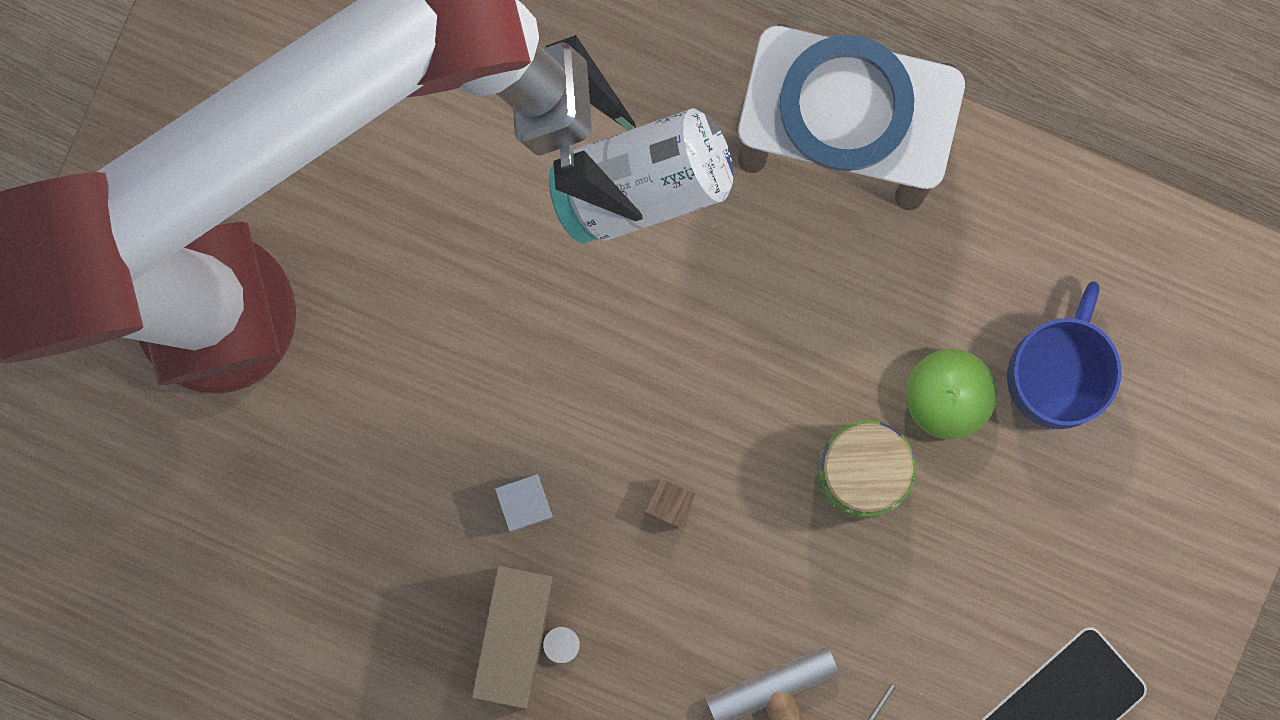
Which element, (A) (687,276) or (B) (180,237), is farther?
(A) (687,276)

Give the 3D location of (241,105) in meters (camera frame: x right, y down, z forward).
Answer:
(-0.280, -0.179, 3.690)

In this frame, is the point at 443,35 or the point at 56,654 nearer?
the point at 443,35

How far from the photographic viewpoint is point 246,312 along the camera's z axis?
4210 millimetres

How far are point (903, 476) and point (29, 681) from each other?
748mm

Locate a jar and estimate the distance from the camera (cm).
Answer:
(652, 175), 401.0 cm

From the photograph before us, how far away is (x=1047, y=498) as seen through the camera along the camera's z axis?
4.38 meters

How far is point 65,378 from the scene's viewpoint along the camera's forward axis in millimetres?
4380

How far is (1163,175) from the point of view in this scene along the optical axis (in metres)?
5.16

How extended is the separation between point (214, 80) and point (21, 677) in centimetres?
52.3

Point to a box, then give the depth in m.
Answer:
[513,637], 4.277 m

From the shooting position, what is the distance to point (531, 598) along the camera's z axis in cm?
427.9

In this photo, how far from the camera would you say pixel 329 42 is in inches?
147.12

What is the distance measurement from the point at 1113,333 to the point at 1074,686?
0.30 m

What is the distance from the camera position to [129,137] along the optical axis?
439.0cm

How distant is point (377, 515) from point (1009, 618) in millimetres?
533

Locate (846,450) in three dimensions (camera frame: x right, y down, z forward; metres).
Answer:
(0.168, 0.074, 4.273)

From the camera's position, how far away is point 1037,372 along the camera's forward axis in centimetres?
437.7

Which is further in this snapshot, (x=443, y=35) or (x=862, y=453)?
(x=862, y=453)
